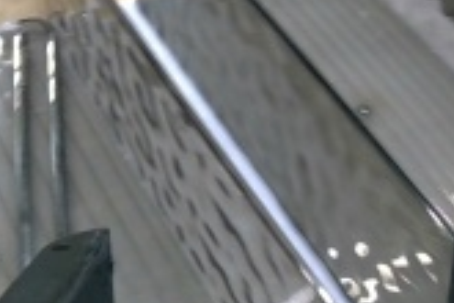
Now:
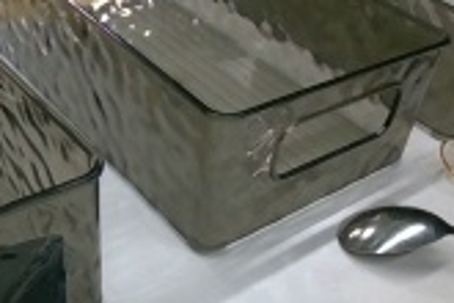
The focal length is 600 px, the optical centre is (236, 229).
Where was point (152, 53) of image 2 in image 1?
[329, 56]
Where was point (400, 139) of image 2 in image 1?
out of view
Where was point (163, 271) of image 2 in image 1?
out of view
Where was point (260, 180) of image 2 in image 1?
out of view
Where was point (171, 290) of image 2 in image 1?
out of view
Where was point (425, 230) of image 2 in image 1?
out of view
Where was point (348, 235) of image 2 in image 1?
out of view
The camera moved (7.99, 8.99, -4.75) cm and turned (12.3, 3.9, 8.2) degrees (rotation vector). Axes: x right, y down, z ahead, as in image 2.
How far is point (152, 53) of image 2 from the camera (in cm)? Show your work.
Same point in image 1: (329, 56)
Lens distortion: small
With the camera's turn undone = (329, 56) rotated by (-12.3, -3.9, -8.2) degrees = (269, 182)
Disparity in y = 182 - 53 = 129 px
Pixels from centre = 182 - 229 = -47 px
Depth = (focal length * move down - pixels from centre * move ahead) / disparity = (600 * 8.99 - (-47) * (-4.75)) / 129 = (5394 - 223.25) / 129 = 5170.75 / 129 = 40.1 cm
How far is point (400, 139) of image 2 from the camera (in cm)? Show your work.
Same point in image 1: out of view, so can't triangulate
Estimated depth: about 33.1 cm
